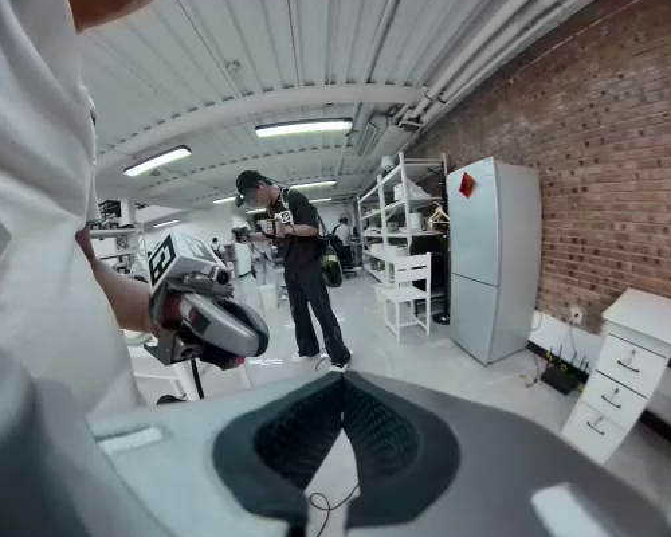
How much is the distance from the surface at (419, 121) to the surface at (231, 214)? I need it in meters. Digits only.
4.7

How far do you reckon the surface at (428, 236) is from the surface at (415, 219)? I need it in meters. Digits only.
0.4

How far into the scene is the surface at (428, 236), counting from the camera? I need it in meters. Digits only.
2.3

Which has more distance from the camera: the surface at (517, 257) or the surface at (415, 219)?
surface at (415, 219)

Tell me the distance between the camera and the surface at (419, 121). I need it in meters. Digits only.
2.2

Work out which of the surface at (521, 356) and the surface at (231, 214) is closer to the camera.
surface at (521, 356)

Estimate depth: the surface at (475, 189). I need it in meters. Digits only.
1.2

